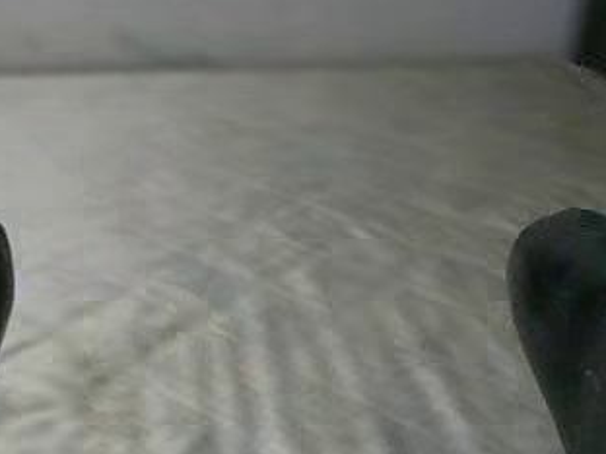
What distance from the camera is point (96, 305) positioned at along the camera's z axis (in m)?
0.75

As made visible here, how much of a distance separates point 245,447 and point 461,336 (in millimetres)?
245

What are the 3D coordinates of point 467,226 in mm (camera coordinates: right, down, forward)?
(184, -2, 932)

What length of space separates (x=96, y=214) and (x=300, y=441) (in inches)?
16.32

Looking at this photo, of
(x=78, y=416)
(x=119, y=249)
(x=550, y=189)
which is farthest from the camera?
(x=550, y=189)

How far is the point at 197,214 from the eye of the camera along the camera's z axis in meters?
0.92

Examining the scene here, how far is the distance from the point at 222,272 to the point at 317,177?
9.97 inches

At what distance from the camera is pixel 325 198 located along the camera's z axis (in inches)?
38.27

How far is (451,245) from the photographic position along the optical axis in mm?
891

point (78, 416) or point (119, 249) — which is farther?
point (119, 249)

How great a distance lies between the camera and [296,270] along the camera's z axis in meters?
0.83

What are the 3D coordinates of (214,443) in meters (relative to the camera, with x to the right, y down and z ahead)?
(-0.069, 0.166, 0.609)

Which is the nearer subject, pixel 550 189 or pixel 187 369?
pixel 187 369

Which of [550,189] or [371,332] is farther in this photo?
[550,189]

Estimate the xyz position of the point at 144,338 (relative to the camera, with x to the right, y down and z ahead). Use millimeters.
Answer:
(-144, 101, 714)

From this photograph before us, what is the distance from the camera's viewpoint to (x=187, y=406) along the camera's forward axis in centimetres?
64.1

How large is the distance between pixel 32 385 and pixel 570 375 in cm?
62.5

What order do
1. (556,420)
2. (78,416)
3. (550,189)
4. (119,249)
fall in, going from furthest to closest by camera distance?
1. (550,189)
2. (119,249)
3. (78,416)
4. (556,420)

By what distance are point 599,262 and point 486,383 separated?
0.63 metres

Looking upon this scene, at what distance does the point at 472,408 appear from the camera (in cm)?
66.6

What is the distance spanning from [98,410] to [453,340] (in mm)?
324

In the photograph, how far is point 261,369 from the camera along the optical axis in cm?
68.7

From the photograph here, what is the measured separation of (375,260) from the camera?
85.4 cm
